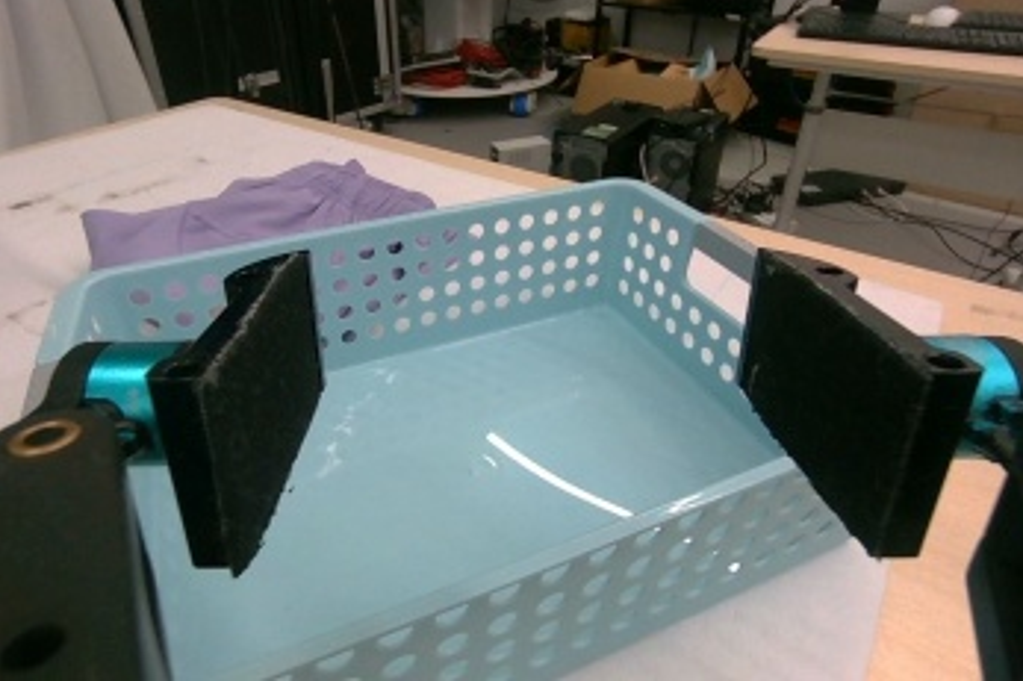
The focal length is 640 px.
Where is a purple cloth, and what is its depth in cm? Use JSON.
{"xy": [322, 196], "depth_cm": 47.0}
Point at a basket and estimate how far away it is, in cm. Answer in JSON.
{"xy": [546, 490], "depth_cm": 28.6}
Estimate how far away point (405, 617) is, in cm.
15.5
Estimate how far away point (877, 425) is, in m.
0.078
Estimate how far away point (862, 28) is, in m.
1.363
